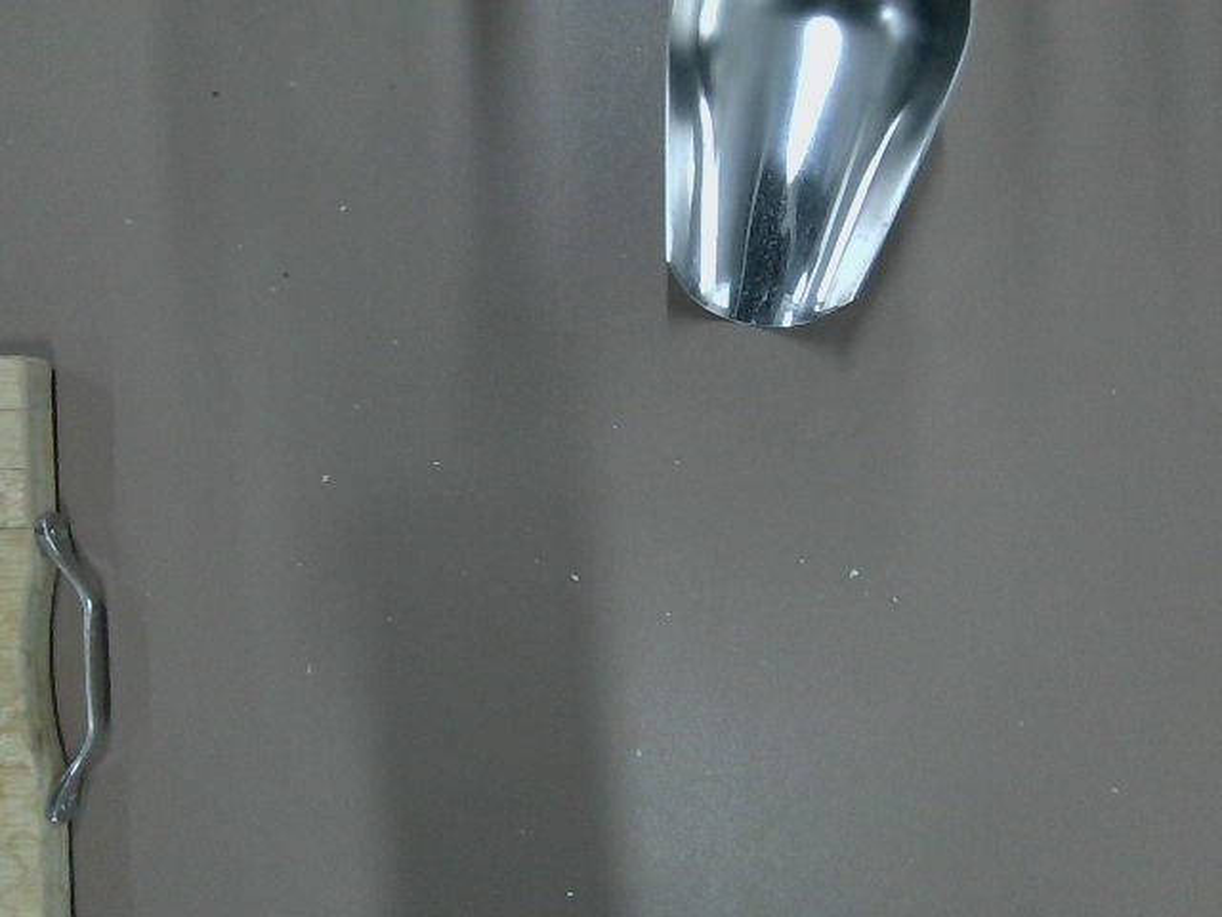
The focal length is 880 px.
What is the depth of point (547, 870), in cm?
33.3
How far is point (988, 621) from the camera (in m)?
0.320
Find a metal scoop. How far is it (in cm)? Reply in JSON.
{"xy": [802, 153], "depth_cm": 30.1}
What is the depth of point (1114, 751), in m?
0.317
